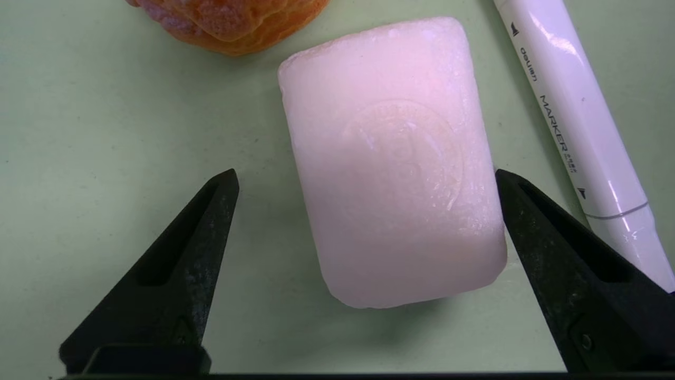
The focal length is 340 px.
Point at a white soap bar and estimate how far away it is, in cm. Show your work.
Position in the image: (381, 90)
Edge pixels: (367, 30), (421, 301)
Span in pixels = √((421 − 367)² + (301 − 30)²) = 276 px
Physical span ≈ 8.4 cm
Distance = focal length × physical span / span in pixels = 340 × 8.4 / 276 = 10.3 cm
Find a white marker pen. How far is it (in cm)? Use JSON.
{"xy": [613, 198], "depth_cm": 11.0}
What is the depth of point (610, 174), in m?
0.11
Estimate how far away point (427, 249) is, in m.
0.10
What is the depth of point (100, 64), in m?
0.13
